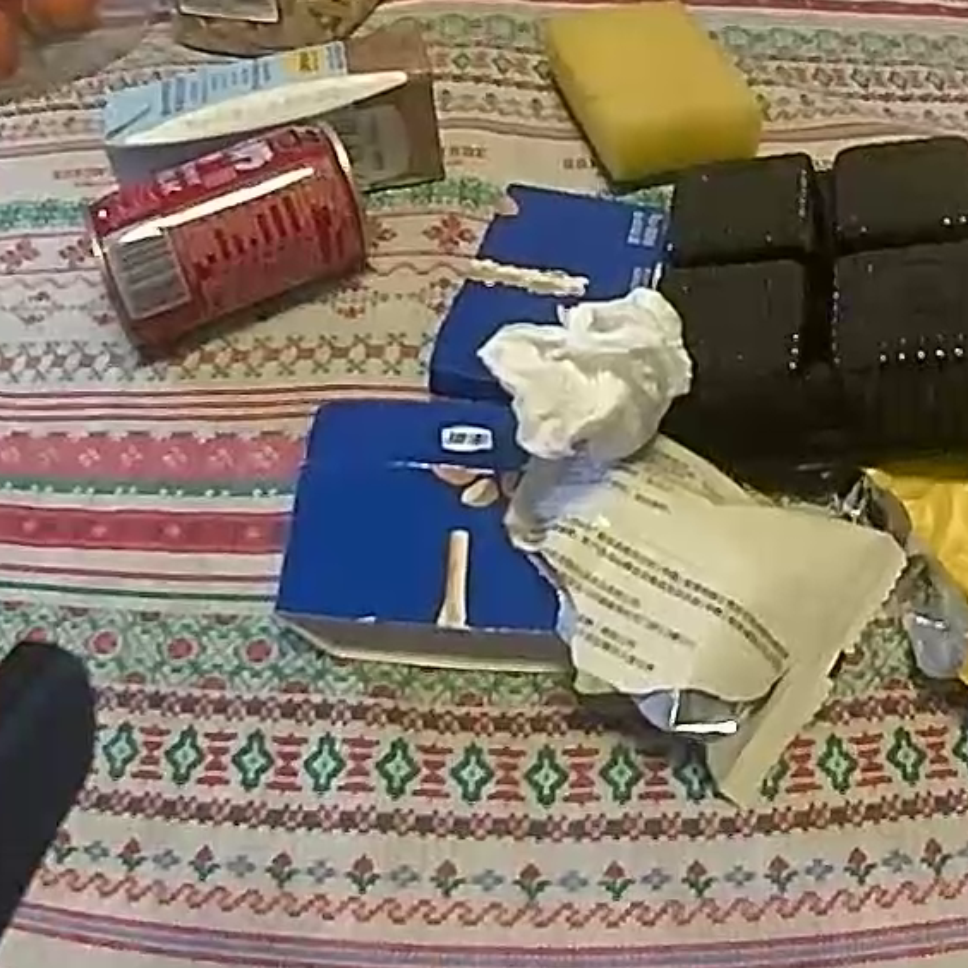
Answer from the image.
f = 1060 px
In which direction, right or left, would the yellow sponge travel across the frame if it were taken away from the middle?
right
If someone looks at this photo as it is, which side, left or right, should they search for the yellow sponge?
right
